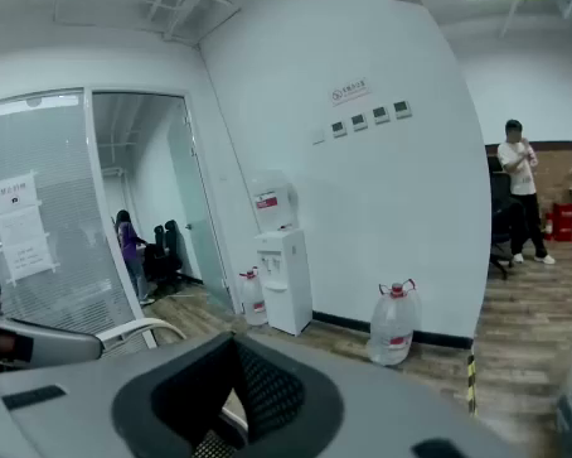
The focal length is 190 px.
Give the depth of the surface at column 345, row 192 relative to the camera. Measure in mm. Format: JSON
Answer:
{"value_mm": 1216}
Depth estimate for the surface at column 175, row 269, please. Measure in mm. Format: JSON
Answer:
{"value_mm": 2786}
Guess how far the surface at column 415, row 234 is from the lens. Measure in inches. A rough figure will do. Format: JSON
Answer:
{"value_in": 41}
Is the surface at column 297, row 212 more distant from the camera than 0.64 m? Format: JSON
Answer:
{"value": true}
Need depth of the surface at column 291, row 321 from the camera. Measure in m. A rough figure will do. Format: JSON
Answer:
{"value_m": 1.37}
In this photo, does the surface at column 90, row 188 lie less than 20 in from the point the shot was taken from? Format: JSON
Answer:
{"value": false}
